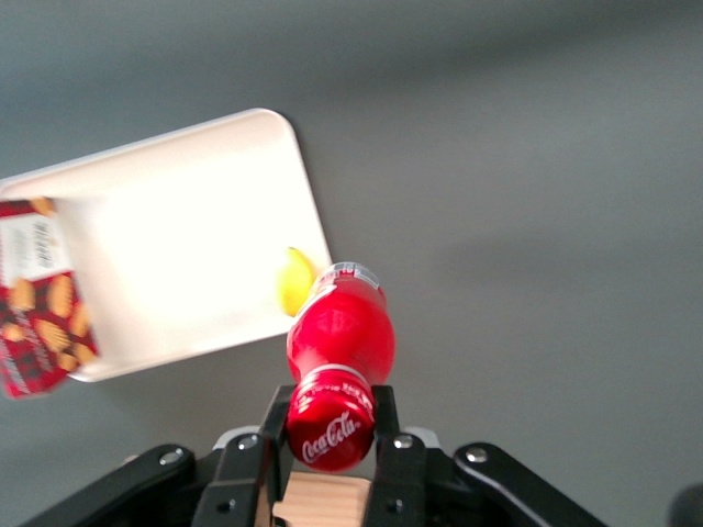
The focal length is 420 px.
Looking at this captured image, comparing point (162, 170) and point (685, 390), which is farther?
point (685, 390)

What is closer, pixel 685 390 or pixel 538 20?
pixel 538 20

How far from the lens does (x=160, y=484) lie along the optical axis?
9.6 cm

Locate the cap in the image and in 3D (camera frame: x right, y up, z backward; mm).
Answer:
(328, 418), at (-8, -44, -120)

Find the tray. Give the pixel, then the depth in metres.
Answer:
(176,242), 0.514 metres

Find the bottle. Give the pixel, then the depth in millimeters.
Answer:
(341, 323), 167 millimeters

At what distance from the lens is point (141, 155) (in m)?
0.494

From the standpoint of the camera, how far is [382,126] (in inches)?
19.32

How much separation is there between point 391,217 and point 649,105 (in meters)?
0.325

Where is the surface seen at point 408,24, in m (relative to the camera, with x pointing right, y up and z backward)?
(0.058, 0.268, -0.470)

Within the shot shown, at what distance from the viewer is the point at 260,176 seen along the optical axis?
50.0cm

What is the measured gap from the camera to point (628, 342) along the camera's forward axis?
0.543m

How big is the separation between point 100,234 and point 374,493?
1.771 ft

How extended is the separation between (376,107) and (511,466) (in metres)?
0.451

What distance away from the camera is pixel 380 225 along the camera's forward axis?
0.514m

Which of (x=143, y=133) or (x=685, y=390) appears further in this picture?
(x=685, y=390)

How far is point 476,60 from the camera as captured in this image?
0.477 metres

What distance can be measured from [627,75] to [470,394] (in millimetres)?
428

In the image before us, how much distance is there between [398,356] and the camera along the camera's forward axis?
21.49 inches

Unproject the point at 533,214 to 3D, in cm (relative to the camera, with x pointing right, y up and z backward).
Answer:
(21.4, 6.0, -51.1)
